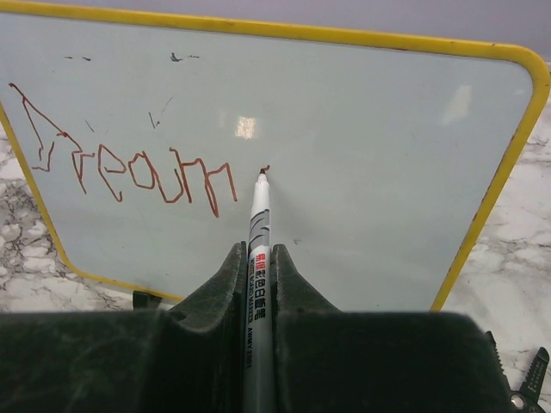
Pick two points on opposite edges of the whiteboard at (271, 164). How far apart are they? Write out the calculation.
Actual span ≈ 29.4 cm
Opposite edges: (12, 142), (502, 184)
Span in the image = √((502 − 12)² + (184 − 142)²) = 492 px
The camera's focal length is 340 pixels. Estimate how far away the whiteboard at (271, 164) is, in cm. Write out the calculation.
Distance from the camera = focal length × actual span ÷ span in the image = 340 × 29.4 ÷ 492 = 20.3 cm
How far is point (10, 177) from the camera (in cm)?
37.5
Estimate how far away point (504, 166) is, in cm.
15.7
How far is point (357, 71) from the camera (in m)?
0.147
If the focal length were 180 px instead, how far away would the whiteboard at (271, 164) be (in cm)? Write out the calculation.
Distance from the camera = focal length × actual span ÷ span in the image = 180 × 29.4 ÷ 492 = 10.8 cm
